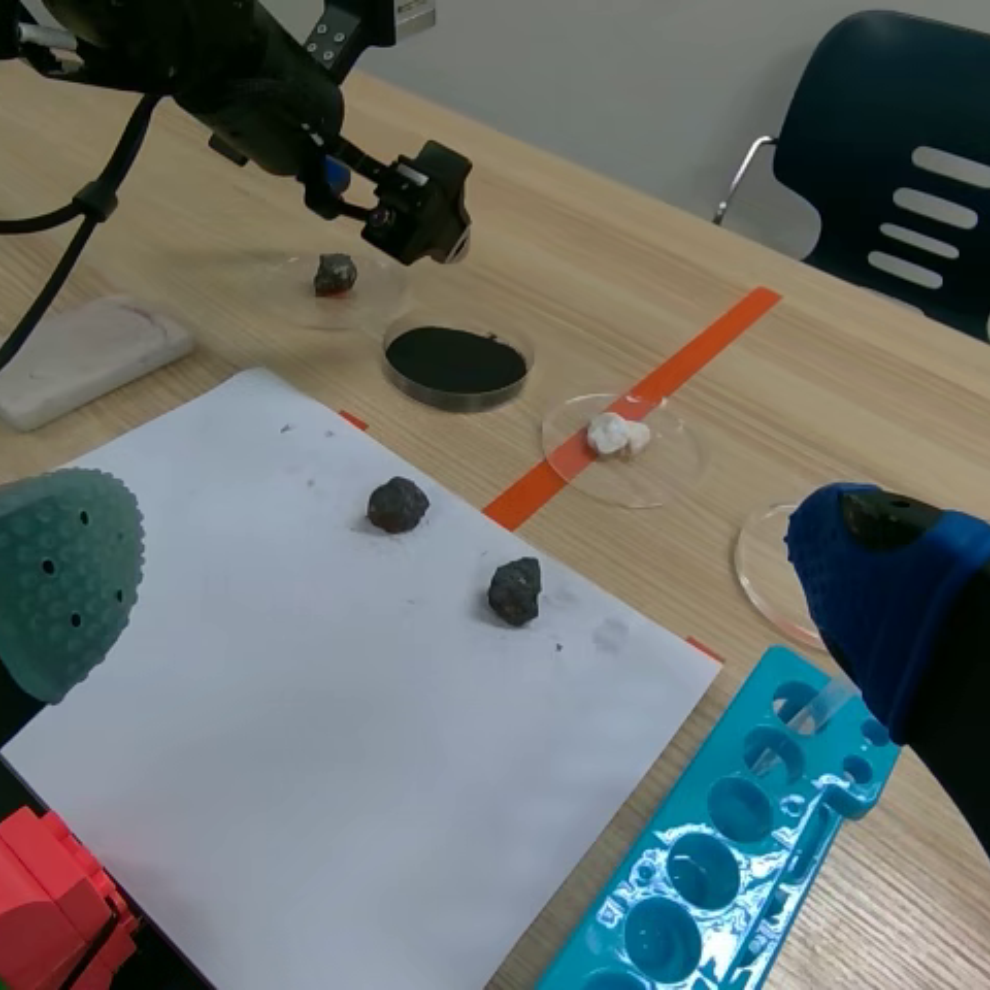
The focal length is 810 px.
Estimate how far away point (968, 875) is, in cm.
29.3
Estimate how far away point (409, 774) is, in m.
0.295
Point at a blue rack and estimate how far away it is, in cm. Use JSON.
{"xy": [737, 846], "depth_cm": 22.1}
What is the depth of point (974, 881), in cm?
29.2
